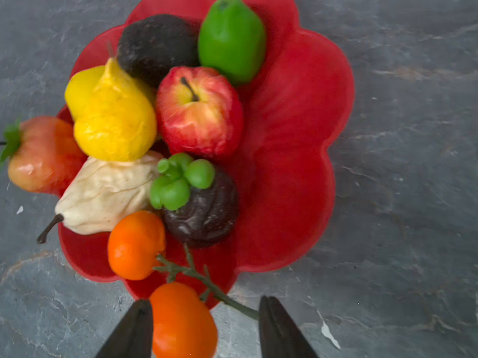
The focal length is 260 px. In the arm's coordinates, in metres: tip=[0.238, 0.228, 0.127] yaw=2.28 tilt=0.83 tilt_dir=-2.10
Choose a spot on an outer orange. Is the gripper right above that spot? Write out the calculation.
Outer orange: at (183, 329)
Where the gripper would land: (252, 278)
Gap right in the picture ≈ -0.021 m
Gap up in the picture ≈ -0.015 m
Picture right, in the arm's axes = (cos(yaw), sin(yaw)) = (cos(2.28), sin(2.28)) = (-0.651, 0.759)
Picture up, in the arm's axes = (-sin(yaw), cos(yaw)) = (-0.759, -0.651)
Move = gap right * picture right + gap up * picture up = -0.021 * (-0.651, 0.759) + (-0.015) * (-0.759, -0.651) = (0.025, -0.006) m
Goal = tip + move = (0.238, 0.228) + (0.025, -0.006) = (0.263, 0.222) m
Length of the move = sqrt(0.025^2 + (-0.006)^2) = 0.026 m
Lined up (within 0.02 m)? 0.026 >= 0.02, so no
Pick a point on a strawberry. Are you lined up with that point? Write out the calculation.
Strawberry: at (43, 152)
Where the gripper would land: (252, 278)
Gap right in the picture ≈ -0.134 m
Gap up in the picture ≈ 0.083 m
Picture right, in the arm's axes = (cos(yaw), sin(yaw)) = (cos(2.28), sin(2.28)) = (-0.651, 0.759)
Picture up, in the arm's axes = (-sin(yaw), cos(yaw)) = (-0.759, -0.651)
Move = gap right * picture right + gap up * picture up = -0.134 * (-0.651, 0.759) + 0.083 * (-0.759, -0.651) = (0.024, -0.156) m
Goal = tip + move = (0.238, 0.228) + (0.024, -0.156) = (0.262, 0.072) m
Length of the move = sqrt(0.024^2 + (-0.156)^2) = 0.158 m
Lined up (within 0.02 m)? 0.158 >= 0.02, so no
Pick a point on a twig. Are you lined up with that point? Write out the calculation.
Twig: at (203, 281)
Where the gripper would land: (252, 278)
Gap right in the picture ≈ -0.020 m
Gap up in the picture ≈ 0.003 m
Picture right, in the arm's axes = (cos(yaw), sin(yaw)) = (cos(2.28), sin(2.28)) = (-0.651, 0.759)
Picture up, in the arm's axes = (-sin(yaw), cos(yaw)) = (-0.759, -0.651)
Move = gap right * picture right + gap up * picture up = -0.020 * (-0.651, 0.759) + 0.003 * (-0.759, -0.651) = (0.011, -0.017) m
Goal = tip + move = (0.238, 0.228) + (0.011, -0.017) = (0.249, 0.211) m
Length of the move = sqrt(0.011^2 + (-0.017)^2) = 0.02025 m
Lined up (within 0.02 m)? 0.02025 >= 0.02, so no
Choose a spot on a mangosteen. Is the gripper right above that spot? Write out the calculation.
Mangosteen: at (205, 208)
Where the gripper would land: (252, 278)
Gap right in the picture ≈ -0.019 m
Gap up in the picture ≈ 0.044 m
Picture right, in the arm's axes = (cos(yaw), sin(yaw)) = (cos(2.28), sin(2.28)) = (-0.651, 0.759)
Picture up, in the arm's axes = (-sin(yaw), cos(yaw)) = (-0.759, -0.651)
Move = gap right * picture right + gap up * picture up = -0.019 * (-0.651, 0.759) + 0.044 * (-0.759, -0.651) = (-0.021, -0.043) m
Goal = tip + move = (0.238, 0.228) + (-0.021, -0.043) = (0.217, 0.185) m
Length of the move = sqrt((-0.021)^2 + (-0.043)^2) = 0.048 m
Lined up (within 0.02 m)? 0.048 >= 0.02, so no
